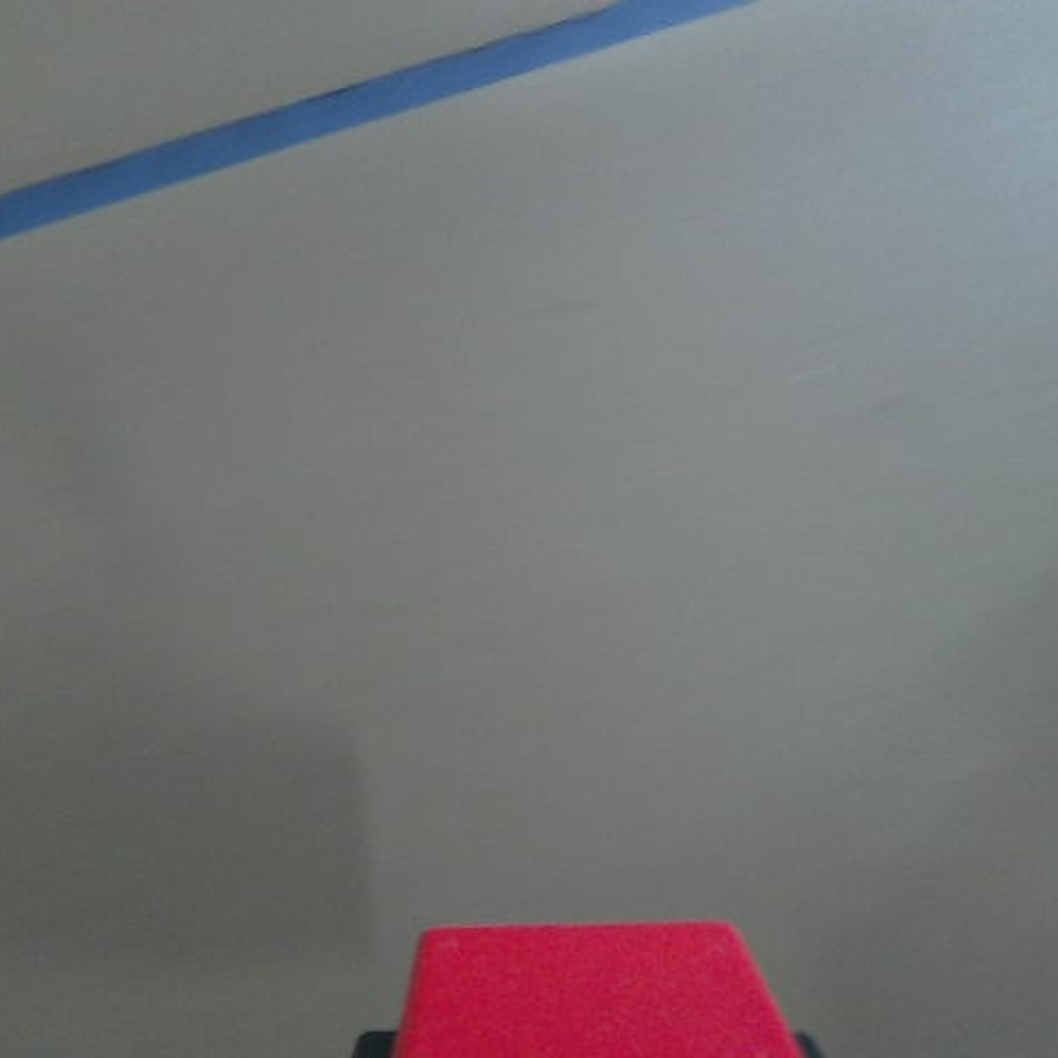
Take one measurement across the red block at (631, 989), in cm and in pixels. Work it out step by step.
True span ≈ 4.7 cm
Edge pixels: (411, 989), (765, 989)
Span in pixels = 765 - 411 = 354 px
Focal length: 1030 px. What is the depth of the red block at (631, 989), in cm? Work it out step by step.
Depth = focal length · true span / span in pixels = 1030 · 4.7 / 354 = 13.7 cm
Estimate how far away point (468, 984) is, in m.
0.135
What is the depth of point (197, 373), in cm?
23.8
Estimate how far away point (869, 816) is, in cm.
25.8
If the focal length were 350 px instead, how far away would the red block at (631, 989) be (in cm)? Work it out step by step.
Depth = focal length · true span / span in pixels = 350 · 4.7 / 354 = 4.6 cm
